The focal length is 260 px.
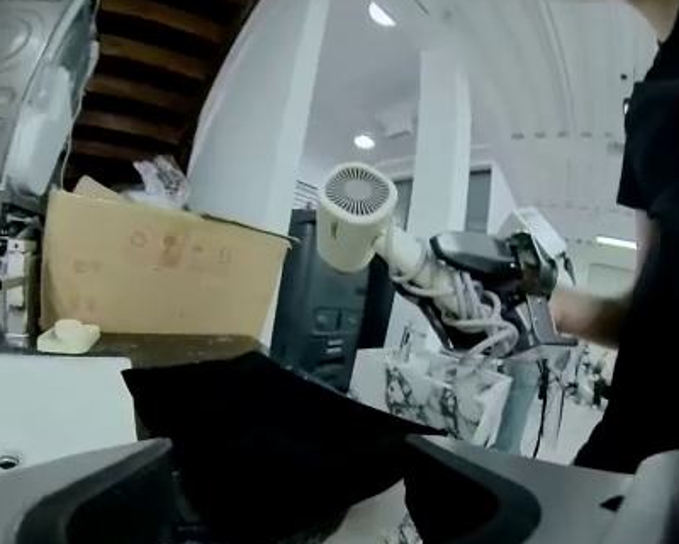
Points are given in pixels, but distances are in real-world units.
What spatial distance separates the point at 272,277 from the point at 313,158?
5051 millimetres

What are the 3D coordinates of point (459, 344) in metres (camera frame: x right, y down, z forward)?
(0.131, 0.074, 0.264)

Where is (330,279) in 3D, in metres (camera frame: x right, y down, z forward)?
(-0.043, 0.035, 1.222)

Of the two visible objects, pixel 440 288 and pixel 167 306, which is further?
pixel 167 306

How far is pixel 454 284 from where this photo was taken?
239 millimetres

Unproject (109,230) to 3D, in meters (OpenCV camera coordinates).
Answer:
(-0.424, -0.097, 0.370)

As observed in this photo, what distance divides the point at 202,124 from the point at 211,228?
195.5cm

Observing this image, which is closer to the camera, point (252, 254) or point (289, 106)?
point (252, 254)

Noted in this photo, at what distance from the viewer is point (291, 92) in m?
0.904

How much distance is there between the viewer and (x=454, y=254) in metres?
0.219

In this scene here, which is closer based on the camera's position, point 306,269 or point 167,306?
point 167,306

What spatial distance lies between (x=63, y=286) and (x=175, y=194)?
351 millimetres

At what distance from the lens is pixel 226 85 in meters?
1.576

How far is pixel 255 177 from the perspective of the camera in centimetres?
98.8

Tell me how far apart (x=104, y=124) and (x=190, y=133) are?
68.5 centimetres

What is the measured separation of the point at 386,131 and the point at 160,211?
525.6 cm

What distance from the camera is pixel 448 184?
53.07 inches

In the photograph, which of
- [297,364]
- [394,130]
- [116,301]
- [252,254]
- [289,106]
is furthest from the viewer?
[394,130]

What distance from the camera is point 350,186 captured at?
0.242m

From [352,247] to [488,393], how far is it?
694 millimetres

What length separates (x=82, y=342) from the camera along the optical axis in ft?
0.935

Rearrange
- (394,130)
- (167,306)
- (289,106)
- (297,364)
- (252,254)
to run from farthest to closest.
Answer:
1. (394,130)
2. (297,364)
3. (289,106)
4. (252,254)
5. (167,306)

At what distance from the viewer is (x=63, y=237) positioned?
0.315 metres
